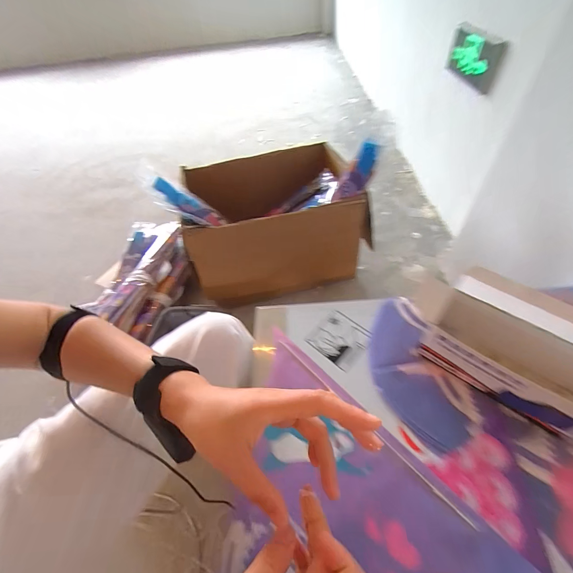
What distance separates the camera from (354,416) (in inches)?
8.02

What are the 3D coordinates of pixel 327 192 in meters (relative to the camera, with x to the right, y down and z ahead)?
(0.150, -0.340, 1.047)

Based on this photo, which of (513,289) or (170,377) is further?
(513,289)

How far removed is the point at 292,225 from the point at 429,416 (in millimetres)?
636

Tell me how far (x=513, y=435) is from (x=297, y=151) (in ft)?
3.74

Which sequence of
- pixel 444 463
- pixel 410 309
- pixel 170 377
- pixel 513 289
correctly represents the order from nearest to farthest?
pixel 170 377
pixel 444 463
pixel 513 289
pixel 410 309

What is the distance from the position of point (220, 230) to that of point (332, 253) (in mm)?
375

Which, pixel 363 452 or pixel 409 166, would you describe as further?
pixel 409 166

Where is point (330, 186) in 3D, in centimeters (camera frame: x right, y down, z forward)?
(16.3, -37.1, 106.6)

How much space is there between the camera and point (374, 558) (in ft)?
1.14

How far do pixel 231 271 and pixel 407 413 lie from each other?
707mm

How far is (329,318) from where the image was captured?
1.867ft

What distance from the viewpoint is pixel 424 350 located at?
0.49m

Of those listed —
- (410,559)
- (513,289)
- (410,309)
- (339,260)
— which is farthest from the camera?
(339,260)

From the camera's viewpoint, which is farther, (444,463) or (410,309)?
(410,309)

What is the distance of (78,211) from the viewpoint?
1911 mm

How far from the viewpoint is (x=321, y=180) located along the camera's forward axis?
3.624 ft

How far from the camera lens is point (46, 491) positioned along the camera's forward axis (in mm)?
444

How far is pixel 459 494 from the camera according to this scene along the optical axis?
0.38 m

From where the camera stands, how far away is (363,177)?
36.80 inches

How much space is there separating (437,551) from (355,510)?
0.10 metres

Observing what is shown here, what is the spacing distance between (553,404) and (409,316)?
0.23m

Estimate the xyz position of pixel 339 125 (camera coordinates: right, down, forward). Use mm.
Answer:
(389, -1182, 2120)
